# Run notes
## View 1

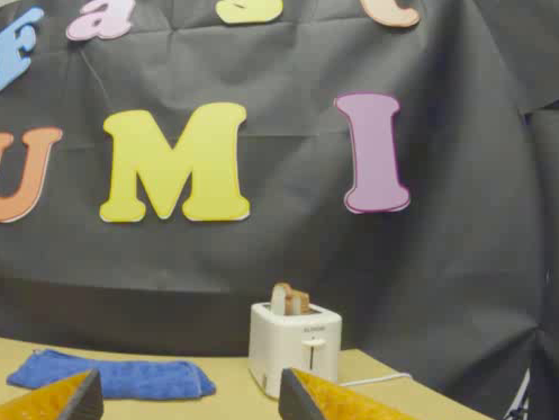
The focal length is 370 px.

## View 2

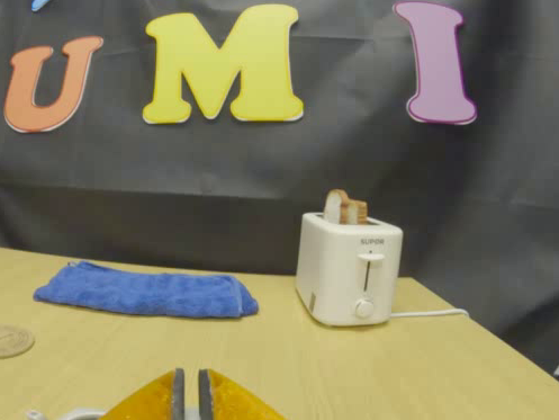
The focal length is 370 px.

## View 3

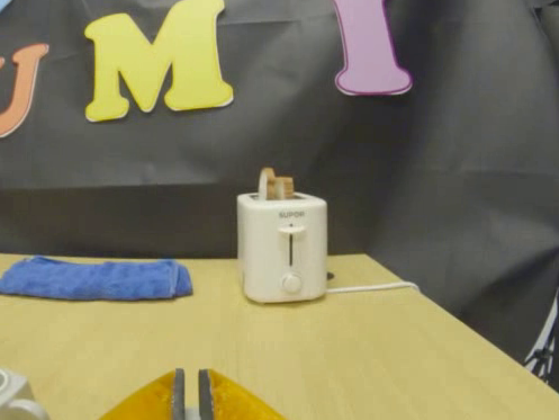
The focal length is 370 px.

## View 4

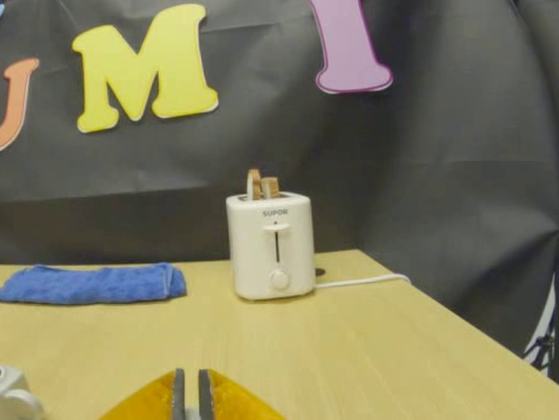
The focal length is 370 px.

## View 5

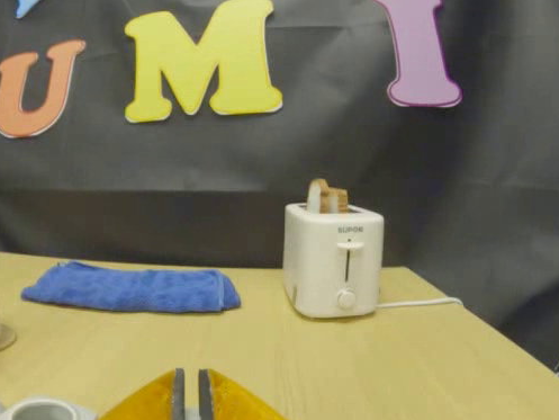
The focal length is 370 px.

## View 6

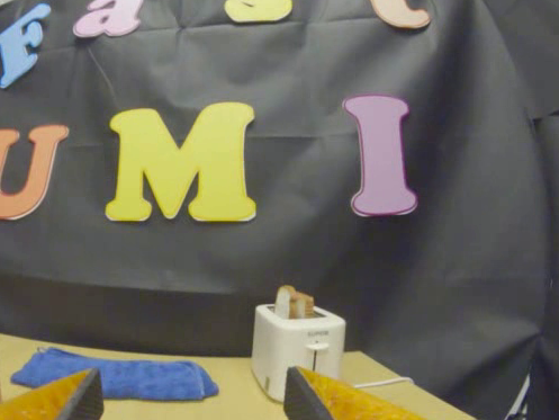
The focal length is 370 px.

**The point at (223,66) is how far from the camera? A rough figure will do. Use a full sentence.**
Along the camera's viewing axis, the point at (223,66) is 0.83 metres out.

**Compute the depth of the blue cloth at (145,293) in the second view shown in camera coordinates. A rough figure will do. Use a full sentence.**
The range from the camera to the blue cloth at (145,293) in the second view shown is 0.51 metres.

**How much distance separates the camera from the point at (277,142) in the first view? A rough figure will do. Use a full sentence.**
The distance from the camera to the point at (277,142) in the first view is 0.78 metres.

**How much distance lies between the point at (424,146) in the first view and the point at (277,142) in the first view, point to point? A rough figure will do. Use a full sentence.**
Going straight from the point at (424,146) in the first view to the point at (277,142) in the first view covers 0.34 metres.

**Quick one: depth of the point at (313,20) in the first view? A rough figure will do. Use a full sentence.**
Relative to the camera, the point at (313,20) in the first view sits at a depth of 0.86 metres.

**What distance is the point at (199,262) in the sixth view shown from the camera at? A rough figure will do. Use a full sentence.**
The camera is separated from the point at (199,262) in the sixth view shown by 0.74 metres.

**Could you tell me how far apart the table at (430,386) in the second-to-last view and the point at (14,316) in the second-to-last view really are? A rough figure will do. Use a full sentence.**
distance from the table at (430,386) in the second-to-last view to the point at (14,316) in the second-to-last view is roughly 0.53 metres

